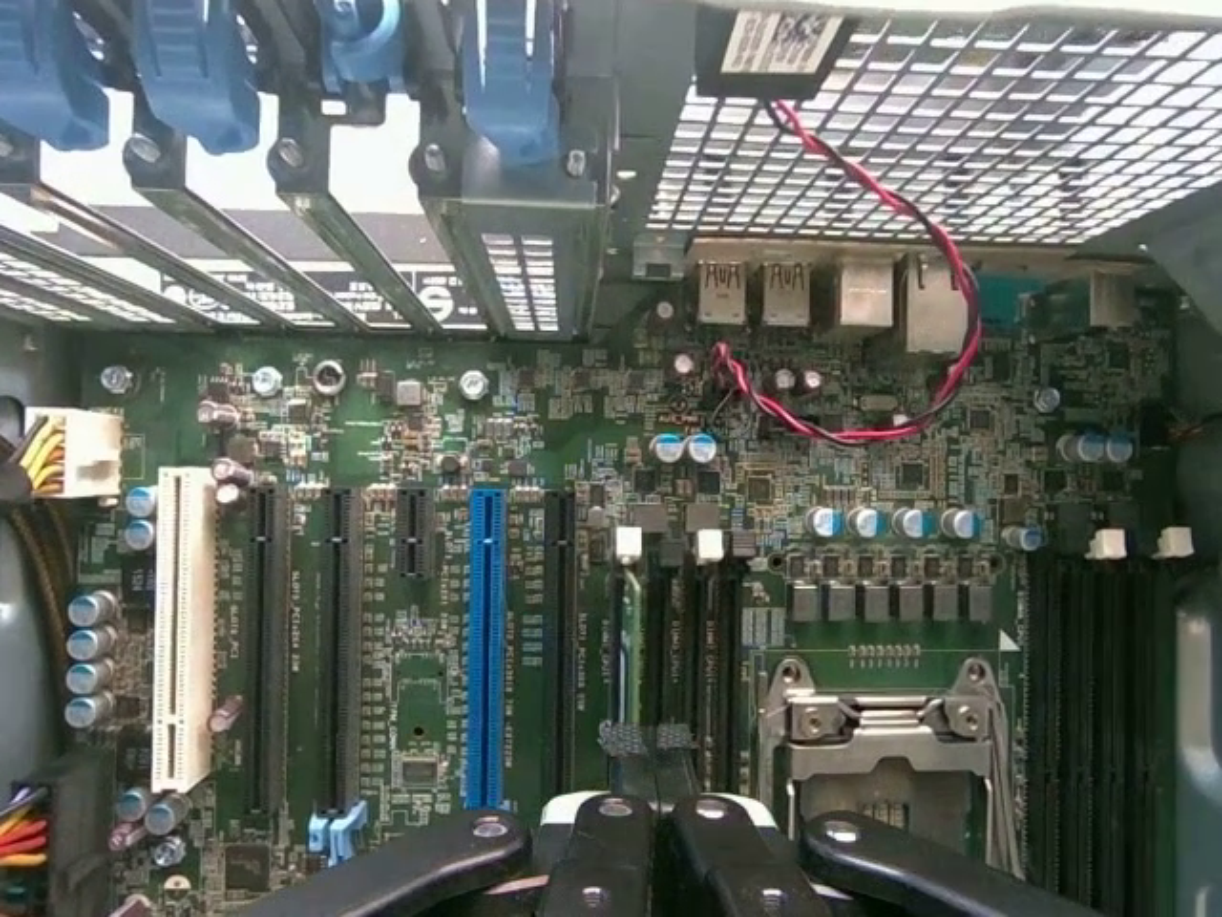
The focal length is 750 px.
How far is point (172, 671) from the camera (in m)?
0.200
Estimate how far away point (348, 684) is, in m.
0.213
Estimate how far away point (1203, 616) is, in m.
0.224
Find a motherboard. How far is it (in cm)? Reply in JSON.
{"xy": [478, 554], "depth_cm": 21.0}
